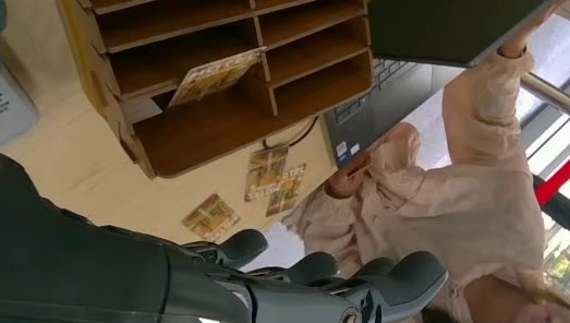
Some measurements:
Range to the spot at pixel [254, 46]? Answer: 0.310 m.
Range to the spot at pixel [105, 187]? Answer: 0.450 m.
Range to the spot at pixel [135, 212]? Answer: 0.495 m.
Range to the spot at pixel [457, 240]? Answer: 0.820 m.
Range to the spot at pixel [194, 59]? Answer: 0.299 m.
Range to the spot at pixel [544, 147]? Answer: 3.472 m.
